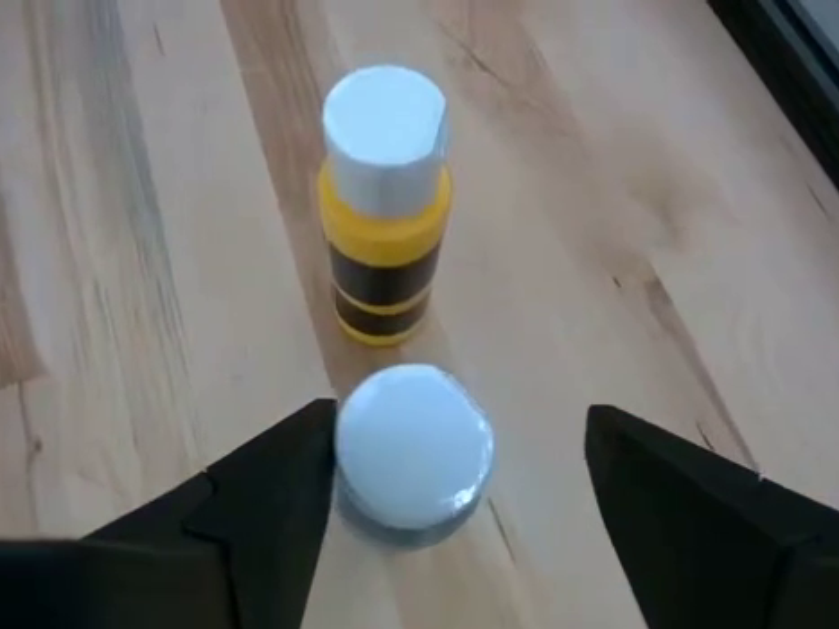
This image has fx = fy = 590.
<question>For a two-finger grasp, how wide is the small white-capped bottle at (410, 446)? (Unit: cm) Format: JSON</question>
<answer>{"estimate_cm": 2.6}</answer>
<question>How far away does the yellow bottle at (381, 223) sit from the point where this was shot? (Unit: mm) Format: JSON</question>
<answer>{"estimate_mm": 138}</answer>
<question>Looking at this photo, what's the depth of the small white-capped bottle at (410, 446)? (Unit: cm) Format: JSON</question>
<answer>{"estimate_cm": 9.5}</answer>
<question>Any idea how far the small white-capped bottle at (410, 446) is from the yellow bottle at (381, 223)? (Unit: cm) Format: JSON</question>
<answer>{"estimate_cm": 6.1}</answer>
